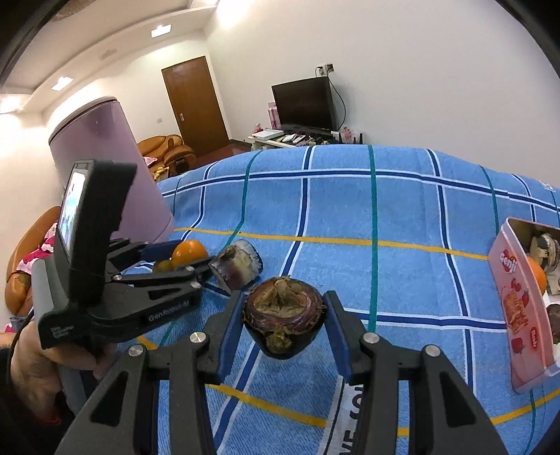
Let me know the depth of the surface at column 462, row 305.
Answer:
12.0 centimeters
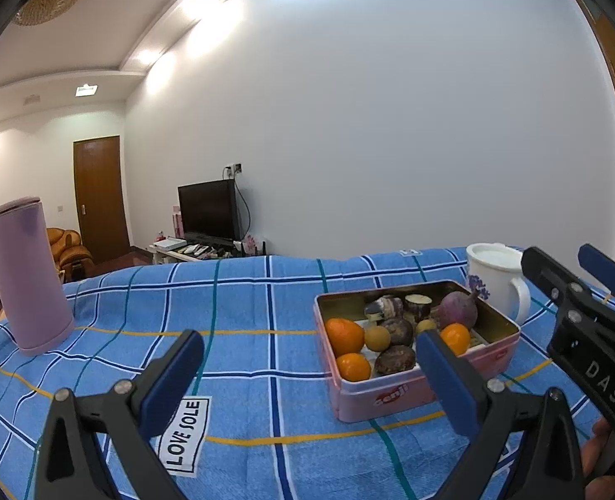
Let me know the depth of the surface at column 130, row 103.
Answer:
291.4 centimeters
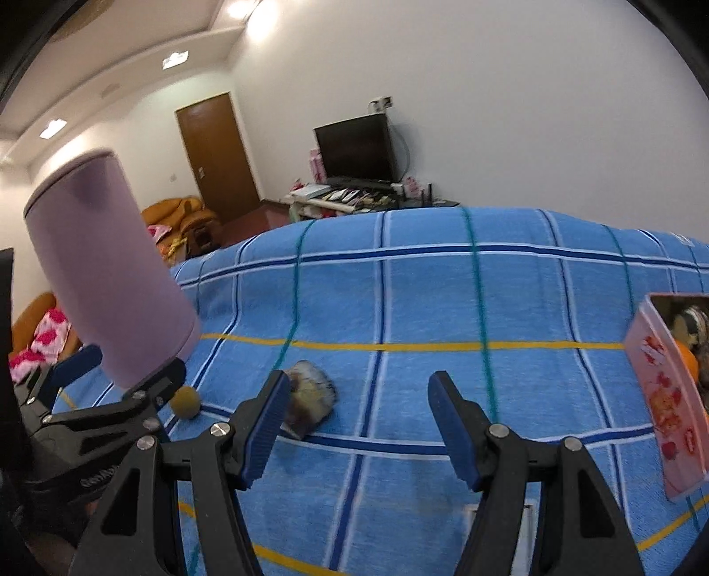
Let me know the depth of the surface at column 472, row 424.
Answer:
7.8 centimeters
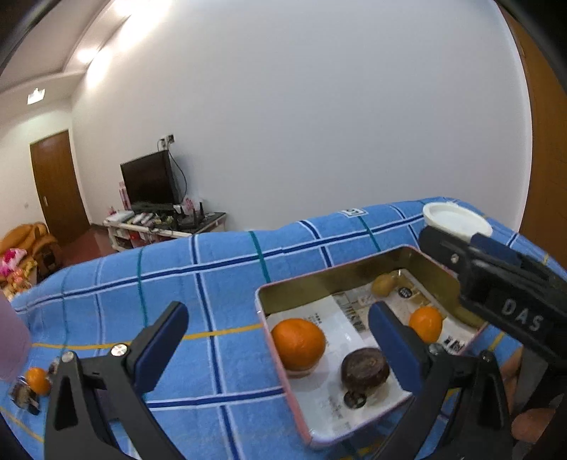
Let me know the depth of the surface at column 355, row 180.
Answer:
108.0 centimeters
